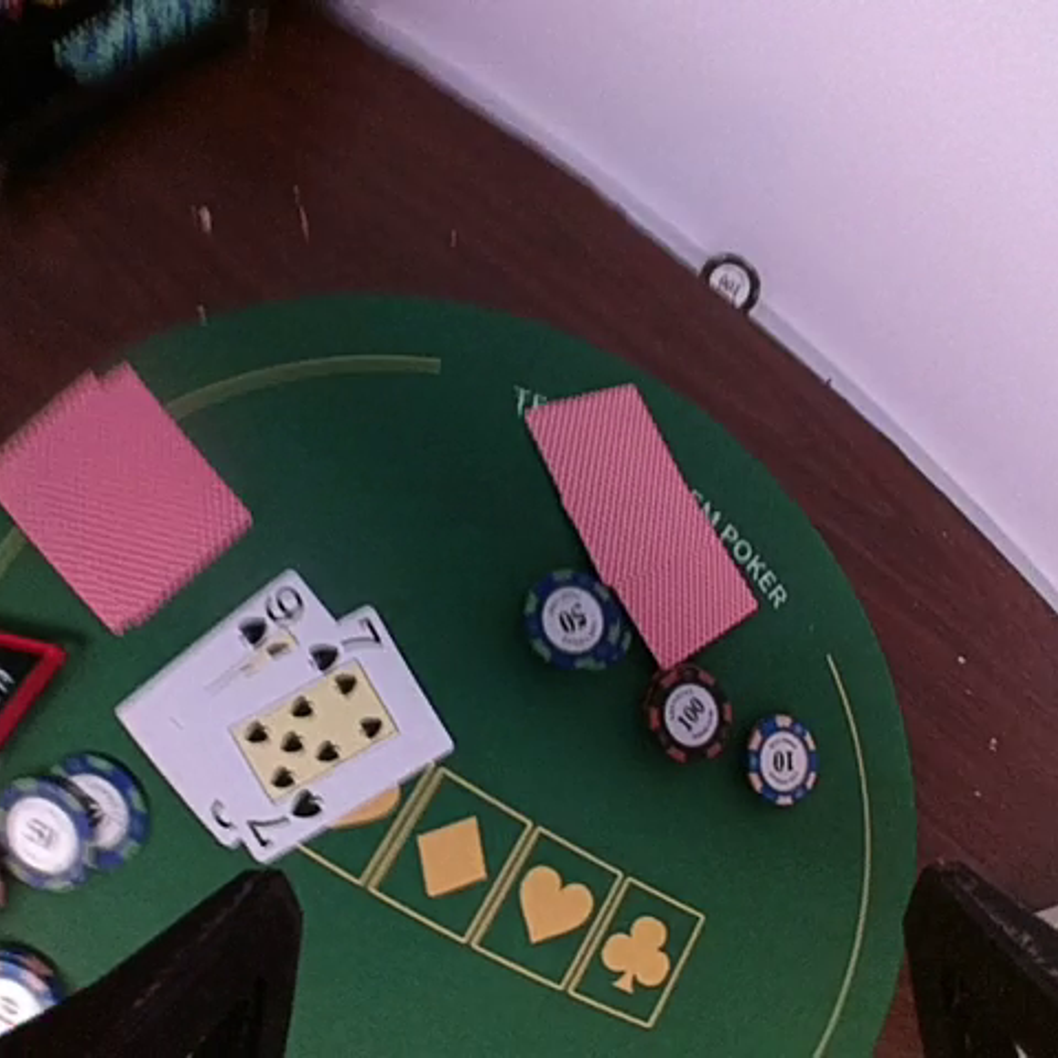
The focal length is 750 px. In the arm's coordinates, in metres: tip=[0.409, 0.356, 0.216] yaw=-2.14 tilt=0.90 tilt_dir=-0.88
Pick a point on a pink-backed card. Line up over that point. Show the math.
Pink-backed card: pixel (649, 534)
Spot straight below the gripper: (423, 869)
Gap right in the image ≈ 0.093 m
Gap up in the image ≈ 0.147 m
Image right, in the arm's axes = (cos(yaw), sin(yaw)) = (cos(-2.14), sin(-2.14)) = (-0.539, -0.842)
Image up, in the arm's axes = (-sin(yaw), cos(yaw)) = (0.842, -0.539)
Move = gap right * image right + gap up * image up = 0.093 * (-0.539, -0.842) + 0.147 * (0.842, -0.539) = (0.074, -0.158) m
Target = tip + move = (0.409, 0.356) + (0.074, -0.158) = (0.483, 0.198) m
Distance to move = sqrt(0.074^2 + (-0.158)^2) = 0.174 m
Lined up before moving (within 0.02 m)? 0.174 >= 0.02, so no
